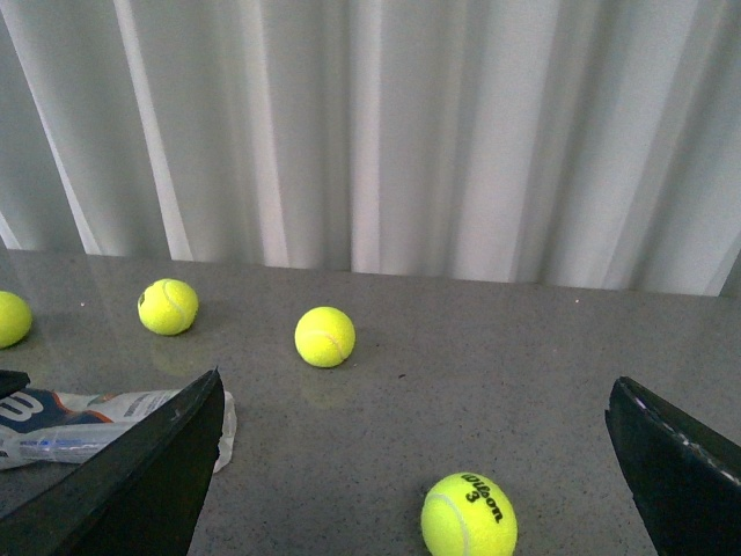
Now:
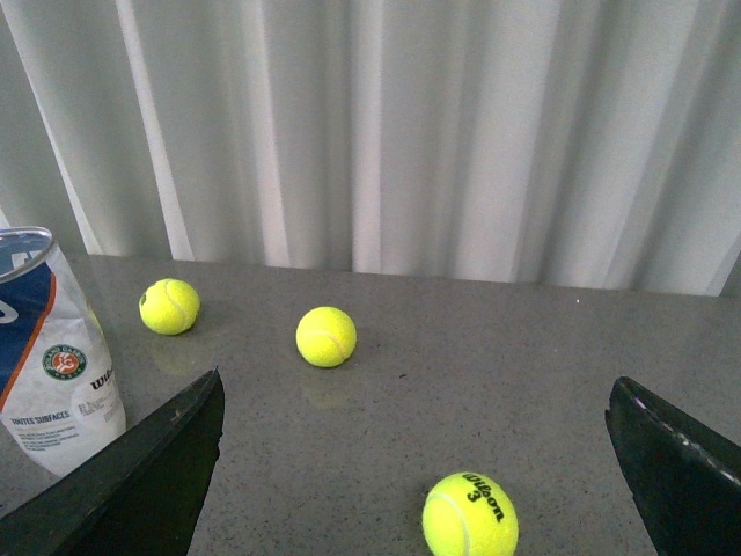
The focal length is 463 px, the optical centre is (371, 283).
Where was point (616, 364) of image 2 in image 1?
[615, 364]
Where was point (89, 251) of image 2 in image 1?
[88, 252]
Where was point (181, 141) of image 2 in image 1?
[179, 142]
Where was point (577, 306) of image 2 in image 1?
[576, 306]
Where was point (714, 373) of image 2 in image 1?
[714, 373]
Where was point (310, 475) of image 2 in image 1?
[309, 475]
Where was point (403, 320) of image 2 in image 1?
[402, 320]
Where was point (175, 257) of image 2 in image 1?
[174, 257]
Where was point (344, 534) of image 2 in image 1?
[342, 535]
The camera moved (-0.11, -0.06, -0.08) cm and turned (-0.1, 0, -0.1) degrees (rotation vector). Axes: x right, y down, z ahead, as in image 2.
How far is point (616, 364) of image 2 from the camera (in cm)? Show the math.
In image 1: (615, 364)
Lens distortion: small
With the camera's turn undone = (615, 364) rotated by (0.1, 0, 0.1) degrees = (615, 364)
Shift in x = 615 − 616 = -1 px, too small to triangulate
Depth by eye ≈ 54.1 cm
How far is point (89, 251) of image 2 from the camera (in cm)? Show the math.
In image 1: (88, 252)
Lens distortion: small
With the camera's turn undone = (88, 252) rotated by (0.1, 0, 0.1) degrees = (88, 251)
Shift in x = 88 − 89 = -1 px, too small to triangulate
Depth by eye ≈ 73.8 cm
